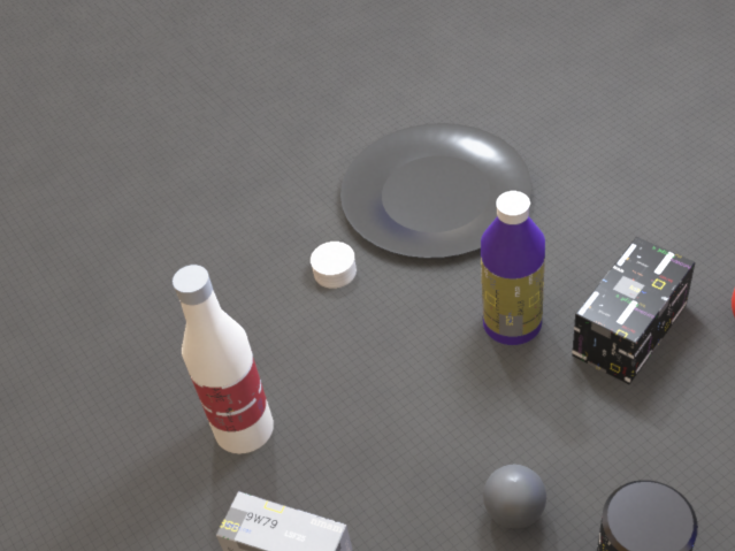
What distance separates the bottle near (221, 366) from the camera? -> About 0.914 meters.
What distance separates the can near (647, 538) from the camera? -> About 0.801 meters.
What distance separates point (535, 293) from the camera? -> About 1.020 meters.
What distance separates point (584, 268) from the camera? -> About 1.129 meters.
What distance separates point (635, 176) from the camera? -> About 1.213 meters.
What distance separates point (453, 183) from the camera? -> About 1.231 meters.
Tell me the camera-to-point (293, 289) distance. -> About 1.153 meters.
